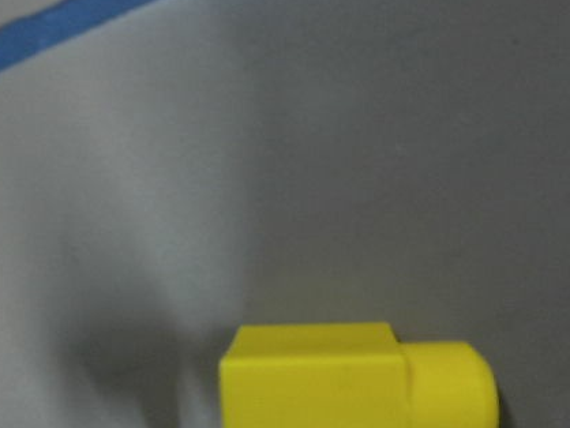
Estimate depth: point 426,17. Approx. 15.2 centimetres.
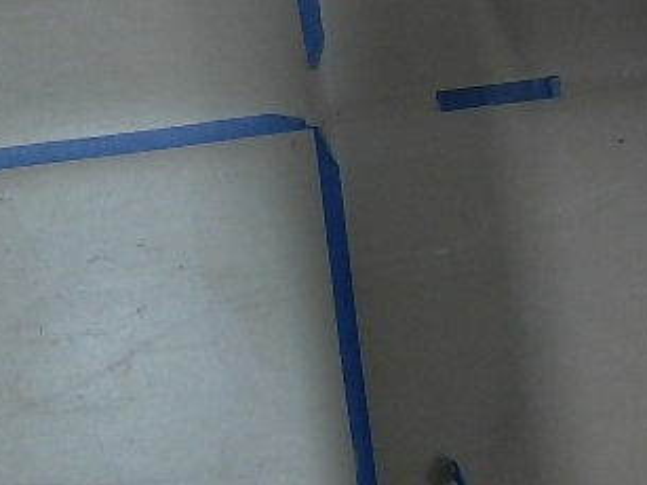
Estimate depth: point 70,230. Approx. 47.6 centimetres.
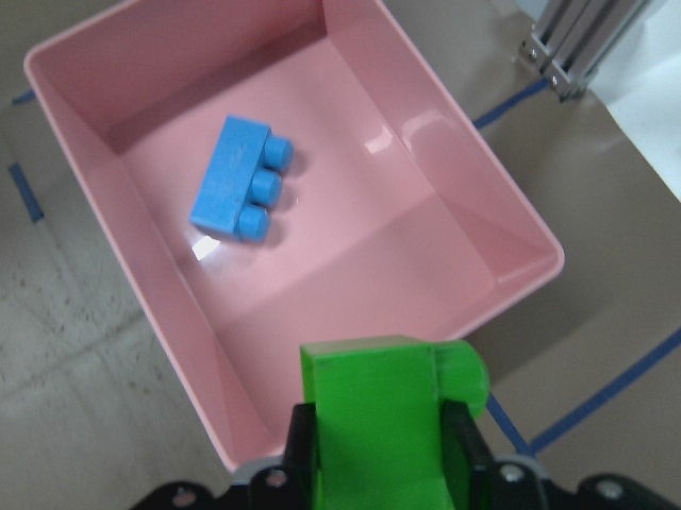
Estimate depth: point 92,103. Approx. 41.3 centimetres.
